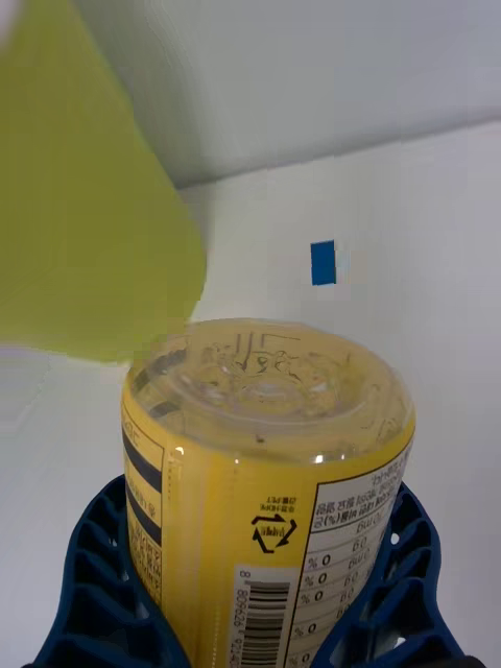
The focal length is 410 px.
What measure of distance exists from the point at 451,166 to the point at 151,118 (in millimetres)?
232

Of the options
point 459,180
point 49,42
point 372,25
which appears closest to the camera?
point 49,42

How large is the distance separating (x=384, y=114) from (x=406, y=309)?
0.163 m

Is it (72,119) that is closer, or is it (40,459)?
(72,119)

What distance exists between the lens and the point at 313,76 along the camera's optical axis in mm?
290

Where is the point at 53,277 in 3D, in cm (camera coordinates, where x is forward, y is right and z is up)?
(20.6, -9.7, 3.0)

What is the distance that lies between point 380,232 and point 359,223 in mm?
17

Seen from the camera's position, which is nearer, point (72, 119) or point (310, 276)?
point (72, 119)

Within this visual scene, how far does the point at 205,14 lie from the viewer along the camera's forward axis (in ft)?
0.809

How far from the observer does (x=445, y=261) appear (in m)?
0.285

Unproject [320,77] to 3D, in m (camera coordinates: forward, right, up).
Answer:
(0.291, 0.054, 0.186)

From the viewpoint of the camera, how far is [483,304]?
270 mm

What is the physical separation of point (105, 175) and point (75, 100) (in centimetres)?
3.6

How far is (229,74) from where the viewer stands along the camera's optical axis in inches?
11.27

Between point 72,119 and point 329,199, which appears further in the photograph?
point 329,199

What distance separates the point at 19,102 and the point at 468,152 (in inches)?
11.73

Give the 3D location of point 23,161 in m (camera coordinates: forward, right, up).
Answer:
(0.155, -0.085, 0.067)

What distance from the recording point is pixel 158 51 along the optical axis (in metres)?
0.268

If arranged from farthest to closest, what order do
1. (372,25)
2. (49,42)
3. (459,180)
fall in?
1. (459,180)
2. (372,25)
3. (49,42)

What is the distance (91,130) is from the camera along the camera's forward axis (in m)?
0.184

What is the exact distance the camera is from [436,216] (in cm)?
29.6

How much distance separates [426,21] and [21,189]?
0.265 metres

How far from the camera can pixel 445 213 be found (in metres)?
0.295
